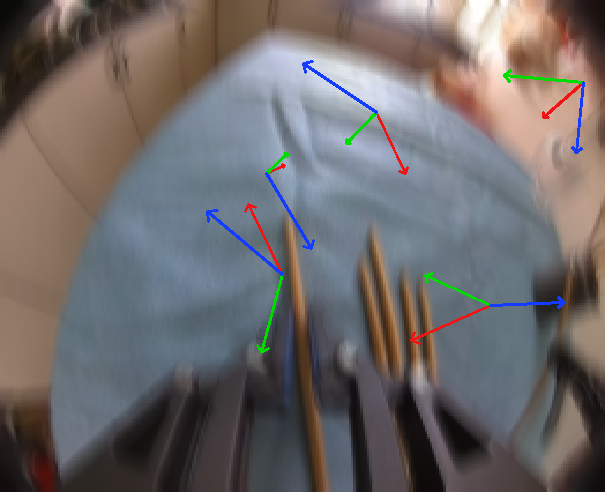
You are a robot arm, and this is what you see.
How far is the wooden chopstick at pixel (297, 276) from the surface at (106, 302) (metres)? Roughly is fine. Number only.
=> 0.12
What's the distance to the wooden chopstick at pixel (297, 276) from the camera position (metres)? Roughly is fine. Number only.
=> 0.13
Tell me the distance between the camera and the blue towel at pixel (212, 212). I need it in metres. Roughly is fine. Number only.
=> 0.14
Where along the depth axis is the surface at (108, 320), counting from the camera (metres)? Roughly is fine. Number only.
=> 0.10
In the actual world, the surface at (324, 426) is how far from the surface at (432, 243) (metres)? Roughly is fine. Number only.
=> 0.15
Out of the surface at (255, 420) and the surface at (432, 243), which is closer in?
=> surface at (255, 420)
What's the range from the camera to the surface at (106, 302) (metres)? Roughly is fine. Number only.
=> 0.11
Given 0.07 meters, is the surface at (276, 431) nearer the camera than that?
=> No
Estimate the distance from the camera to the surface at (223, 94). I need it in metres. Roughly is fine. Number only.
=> 0.19
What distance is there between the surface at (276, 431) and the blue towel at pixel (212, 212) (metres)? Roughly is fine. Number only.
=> 0.14
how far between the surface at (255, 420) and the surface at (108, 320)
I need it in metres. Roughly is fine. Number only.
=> 0.11
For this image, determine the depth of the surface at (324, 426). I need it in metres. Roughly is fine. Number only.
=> 0.11
